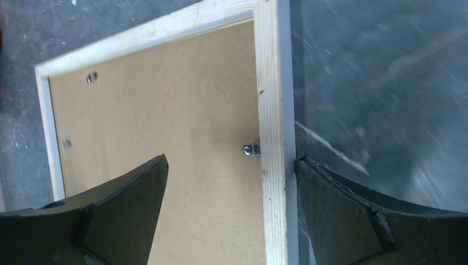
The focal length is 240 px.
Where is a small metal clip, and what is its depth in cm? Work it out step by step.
Location: (250, 149)
Edge pixels: (242, 149), (260, 149)
Size in the image = 260 - 242 = 18 px
Actual size ~ 1.3 cm
Depth = focal length * actual size / size in the image = 240 * 1.3 / 18 = 17.3 cm
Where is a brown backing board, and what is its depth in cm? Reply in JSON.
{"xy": [169, 102], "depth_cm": 20.5}
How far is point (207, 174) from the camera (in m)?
0.192
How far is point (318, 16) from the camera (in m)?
0.137
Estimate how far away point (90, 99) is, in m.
0.277
